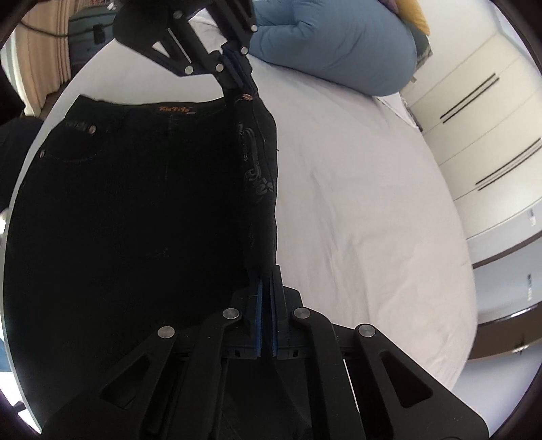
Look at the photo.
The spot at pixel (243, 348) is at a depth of 0.07 metres.
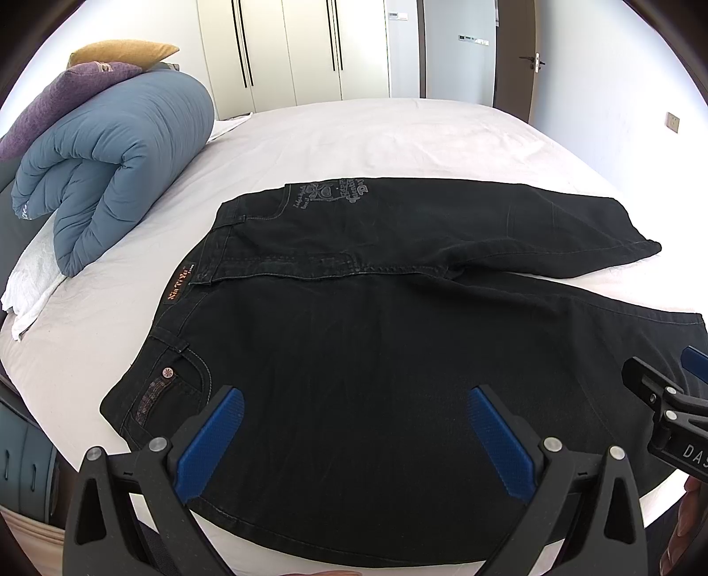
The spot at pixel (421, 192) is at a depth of 0.32 metres.
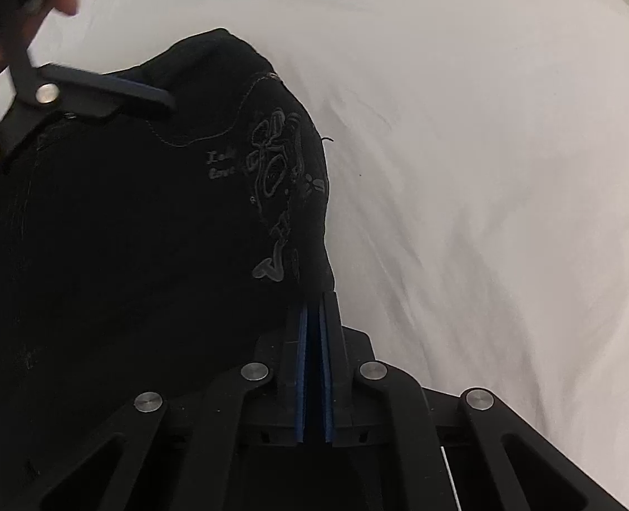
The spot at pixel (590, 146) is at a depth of 0.19 metres.
